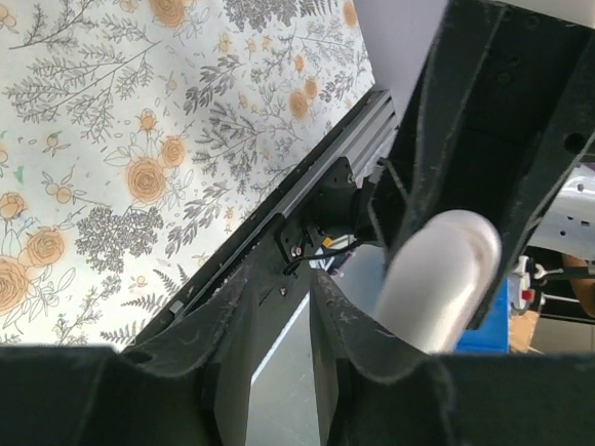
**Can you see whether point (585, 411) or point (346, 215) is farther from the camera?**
point (346, 215)

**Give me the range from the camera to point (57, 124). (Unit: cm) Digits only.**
33.4

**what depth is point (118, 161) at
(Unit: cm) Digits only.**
37.7

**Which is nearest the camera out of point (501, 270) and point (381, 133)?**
point (501, 270)

